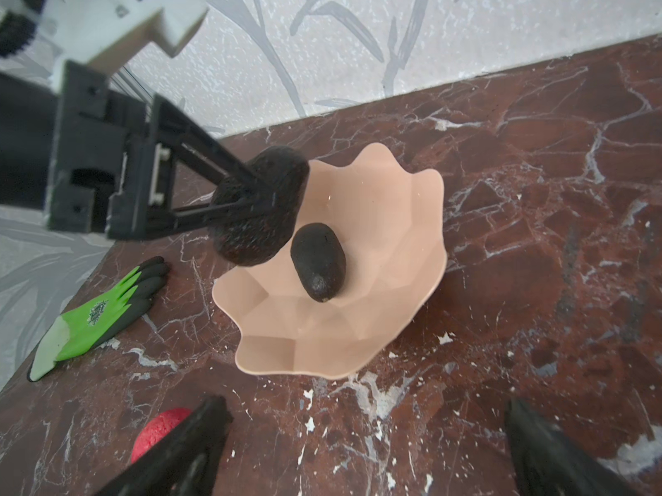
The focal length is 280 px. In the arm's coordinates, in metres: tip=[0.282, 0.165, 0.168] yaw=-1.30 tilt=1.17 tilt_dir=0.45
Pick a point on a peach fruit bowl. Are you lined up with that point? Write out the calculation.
Peach fruit bowl: at (361, 309)
Going straight down, the gripper lands at: (438, 449)
Gap right in the image ≈ -0.054 m
Gap up in the image ≈ 0.112 m
Image right, in the arm's axes = (cos(yaw), sin(yaw)) = (cos(-1.30), sin(-1.30)) = (0.267, -0.964)
Image up, in the arm's axes = (-sin(yaw), cos(yaw)) = (0.964, 0.267)
Move = gap right × image right + gap up × image up = -0.054 × (0.267, -0.964) + 0.112 × (0.964, 0.267) = (0.094, 0.082) m
Target = tip + move = (0.282, 0.165) + (0.094, 0.082) = (0.376, 0.247) m
Distance to move = √(0.094² + 0.082²) = 0.125 m
Lined up (within 0.02 m)? 0.125 ≥ 0.02, so no
